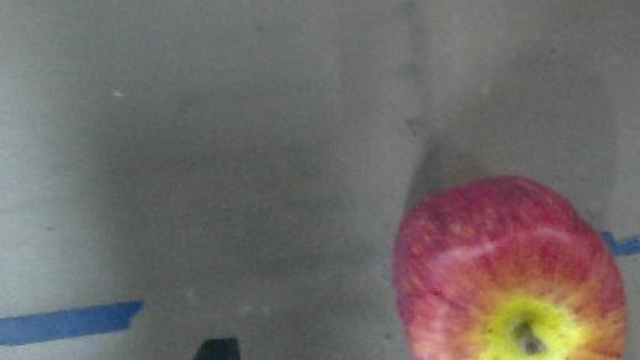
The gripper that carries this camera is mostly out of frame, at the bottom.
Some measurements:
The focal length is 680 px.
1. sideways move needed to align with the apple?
1.7 centimetres right.
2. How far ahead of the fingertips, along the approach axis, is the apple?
2.2 centimetres.
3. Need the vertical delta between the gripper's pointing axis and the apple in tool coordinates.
0.6 centimetres up.
